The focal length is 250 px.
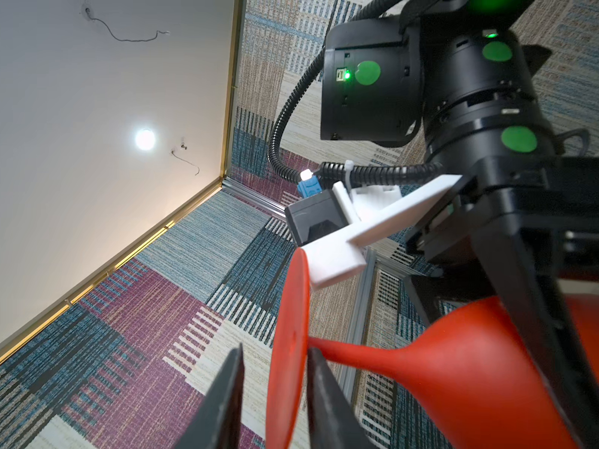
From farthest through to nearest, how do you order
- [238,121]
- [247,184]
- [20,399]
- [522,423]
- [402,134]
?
[247,184] → [238,121] → [20,399] → [402,134] → [522,423]

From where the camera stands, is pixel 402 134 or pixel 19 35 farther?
pixel 19 35

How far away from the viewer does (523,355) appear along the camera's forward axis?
0.098 m

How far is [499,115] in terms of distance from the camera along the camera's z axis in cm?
13.9

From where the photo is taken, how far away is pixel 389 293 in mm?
817

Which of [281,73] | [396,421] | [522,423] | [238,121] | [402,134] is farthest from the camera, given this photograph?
[238,121]

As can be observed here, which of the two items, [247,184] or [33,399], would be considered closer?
[33,399]

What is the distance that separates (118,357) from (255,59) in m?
0.726

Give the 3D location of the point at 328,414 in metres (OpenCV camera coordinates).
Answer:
(0.007, 0.043, 0.064)

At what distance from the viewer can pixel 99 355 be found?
44.1cm

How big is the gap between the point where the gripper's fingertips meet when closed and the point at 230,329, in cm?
52.5

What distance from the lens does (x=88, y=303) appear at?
1.611 feet

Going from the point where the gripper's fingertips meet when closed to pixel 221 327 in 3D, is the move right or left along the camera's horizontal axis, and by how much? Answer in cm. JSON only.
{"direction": "left", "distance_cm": 16.9}

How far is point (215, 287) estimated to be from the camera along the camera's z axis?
0.624 m

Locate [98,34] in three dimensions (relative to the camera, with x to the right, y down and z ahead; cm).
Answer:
(-110.7, -97.8, 124.9)

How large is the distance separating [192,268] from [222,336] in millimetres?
187

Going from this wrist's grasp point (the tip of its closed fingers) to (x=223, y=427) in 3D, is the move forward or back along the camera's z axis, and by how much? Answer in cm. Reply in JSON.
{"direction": "back", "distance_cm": 3.5}

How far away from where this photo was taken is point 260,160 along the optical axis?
836mm

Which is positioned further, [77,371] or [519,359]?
[77,371]

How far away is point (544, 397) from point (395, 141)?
14.2 cm

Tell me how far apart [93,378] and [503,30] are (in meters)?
0.660

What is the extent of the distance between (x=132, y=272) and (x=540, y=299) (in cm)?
68.3

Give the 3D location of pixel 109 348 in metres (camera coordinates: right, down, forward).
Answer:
(-0.367, 0.223, 0.455)

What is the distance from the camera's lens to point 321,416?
0.216 ft

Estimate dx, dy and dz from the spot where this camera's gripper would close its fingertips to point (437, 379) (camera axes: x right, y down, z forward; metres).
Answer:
(0.064, 0.009, 0.013)

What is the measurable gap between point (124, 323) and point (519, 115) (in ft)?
2.094

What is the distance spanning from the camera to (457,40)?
166 mm
